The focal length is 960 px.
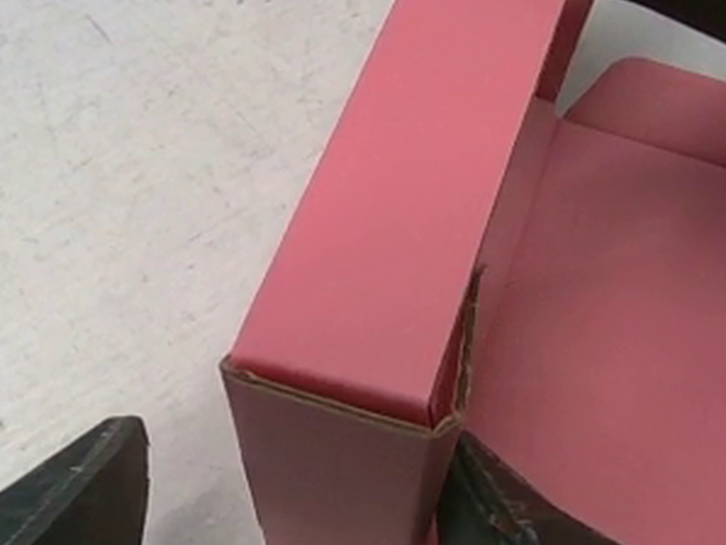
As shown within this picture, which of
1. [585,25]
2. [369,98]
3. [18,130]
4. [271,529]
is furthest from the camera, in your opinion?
[585,25]

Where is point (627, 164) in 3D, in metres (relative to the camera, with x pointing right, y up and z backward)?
(0.060, 0.024, -0.222)

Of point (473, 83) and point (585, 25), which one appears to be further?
point (585, 25)

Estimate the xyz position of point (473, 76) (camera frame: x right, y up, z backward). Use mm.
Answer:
(14, 25, -124)

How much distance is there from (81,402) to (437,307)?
0.101 metres

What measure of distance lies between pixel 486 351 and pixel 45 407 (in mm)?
87

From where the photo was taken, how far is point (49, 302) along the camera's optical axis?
0.193 meters

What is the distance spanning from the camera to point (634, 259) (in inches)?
8.20

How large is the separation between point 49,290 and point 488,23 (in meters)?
0.110

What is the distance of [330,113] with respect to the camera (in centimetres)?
22.5

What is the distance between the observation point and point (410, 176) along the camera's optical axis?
0.378 ft

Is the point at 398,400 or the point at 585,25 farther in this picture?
the point at 585,25

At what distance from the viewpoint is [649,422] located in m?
0.188

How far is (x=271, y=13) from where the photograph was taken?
240 mm

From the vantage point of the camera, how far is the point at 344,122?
0.120 m

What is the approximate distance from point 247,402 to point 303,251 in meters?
0.018

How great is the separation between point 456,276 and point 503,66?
3.3 centimetres

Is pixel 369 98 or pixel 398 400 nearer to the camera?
pixel 398 400

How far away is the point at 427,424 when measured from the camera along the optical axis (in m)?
0.102

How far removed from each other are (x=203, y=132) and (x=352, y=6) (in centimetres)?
5.4

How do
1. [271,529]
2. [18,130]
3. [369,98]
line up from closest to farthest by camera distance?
[369,98]
[271,529]
[18,130]

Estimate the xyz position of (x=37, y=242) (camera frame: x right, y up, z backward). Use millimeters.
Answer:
(-69, 6, -200)

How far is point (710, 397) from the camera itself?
192mm
